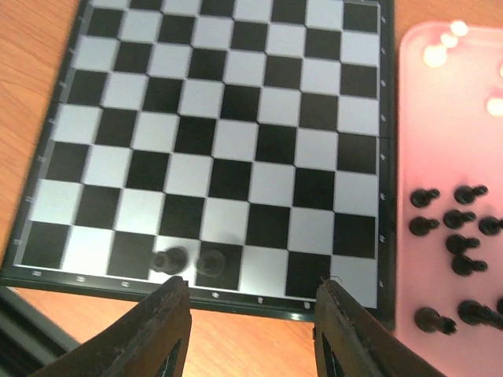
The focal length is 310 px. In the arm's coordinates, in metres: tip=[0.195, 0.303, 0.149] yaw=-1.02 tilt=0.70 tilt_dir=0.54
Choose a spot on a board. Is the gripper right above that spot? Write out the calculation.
Board: pixel (222, 125)
Where the gripper would land: (253, 280)
Offset right in the image: about -0.025 m
Offset up in the image: about 0.118 m
Image right, in the arm's axes = (cos(yaw), sin(yaw)) = (cos(-1.02), sin(-1.02)) = (0.523, -0.852)
Image up, in the arm's axes = (-sin(yaw), cos(yaw)) = (0.852, 0.523)
Move = offset right * image right + offset up * image up = -0.025 * (0.523, -0.852) + 0.118 * (0.852, 0.523) = (0.087, 0.083) m
Goal = tip + move = (0.195, 0.303) + (0.087, 0.083) = (0.282, 0.386) m
Distance to move = sqrt(0.087^2 + 0.083^2) = 0.120 m
Lined up (within 0.02 m)? 0.120 >= 0.02, so no
